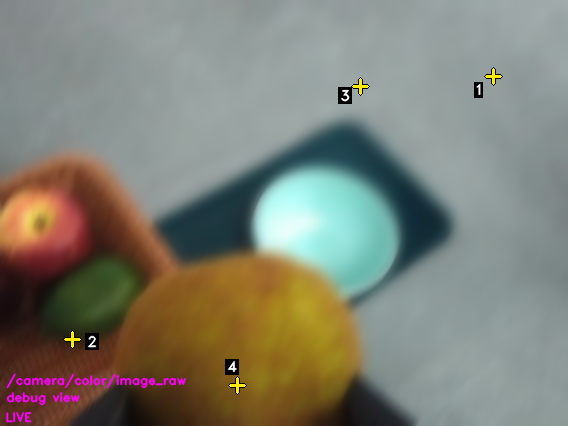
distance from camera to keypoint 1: 28.1 inches
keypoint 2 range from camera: 17.1 inches
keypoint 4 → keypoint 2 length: 14.6 inches
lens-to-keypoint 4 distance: 4.0 inches
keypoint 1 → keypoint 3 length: 6.2 inches
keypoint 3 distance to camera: 26.6 inches
